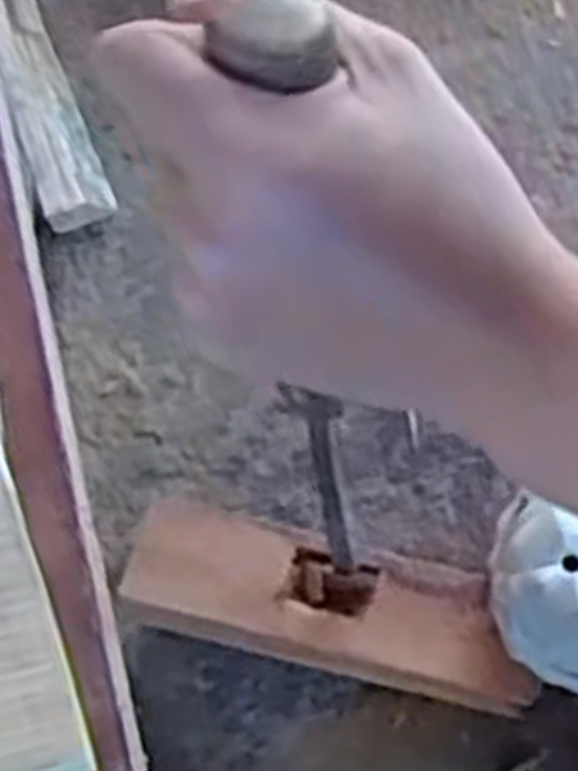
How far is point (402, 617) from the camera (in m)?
0.511
